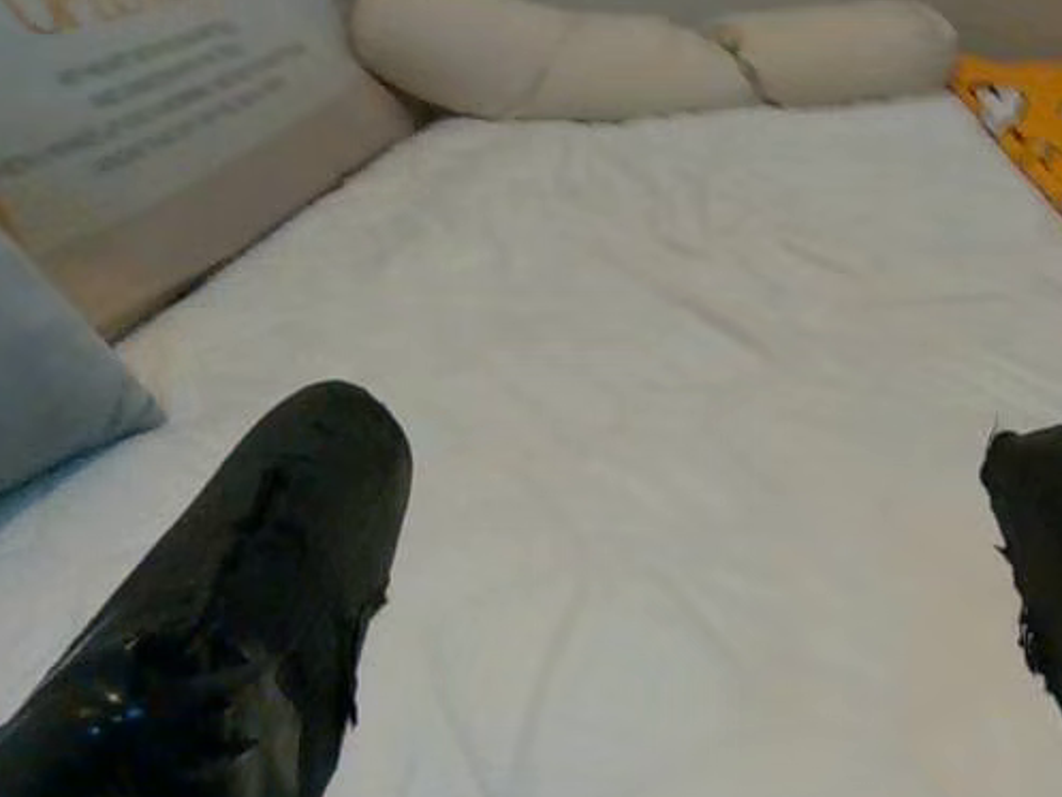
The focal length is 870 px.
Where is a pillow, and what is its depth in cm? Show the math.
Location: (845, 54)
Endpoints: (741, 64), (956, 42)
Size in the image = sqrt((956 - 741)**2 + (64 - 42)**2) = 216 px
Real size ~ 25.5 cm
Depth = focal length * real size / size in the image = 870 * 25.5 / 216 = 102.7 cm
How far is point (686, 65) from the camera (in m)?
1.05
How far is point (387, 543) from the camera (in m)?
0.10
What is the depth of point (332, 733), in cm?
7.7
